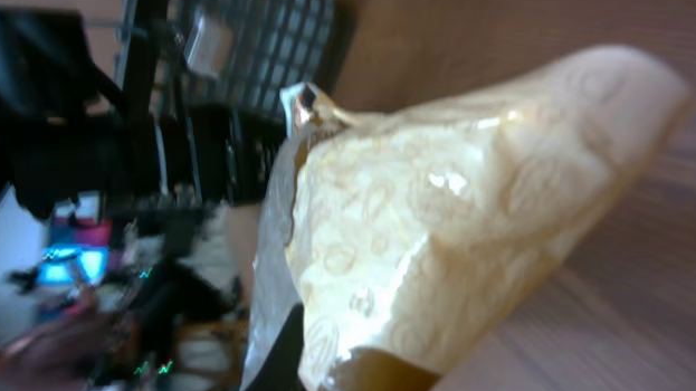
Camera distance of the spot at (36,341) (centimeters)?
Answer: 158.0cm
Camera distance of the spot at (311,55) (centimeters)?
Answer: 49.6cm
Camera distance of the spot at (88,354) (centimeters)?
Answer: 157.8cm
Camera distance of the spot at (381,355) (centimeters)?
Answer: 6.4cm
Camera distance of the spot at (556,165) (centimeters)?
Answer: 6.4cm
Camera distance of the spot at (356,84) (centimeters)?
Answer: 49.5cm
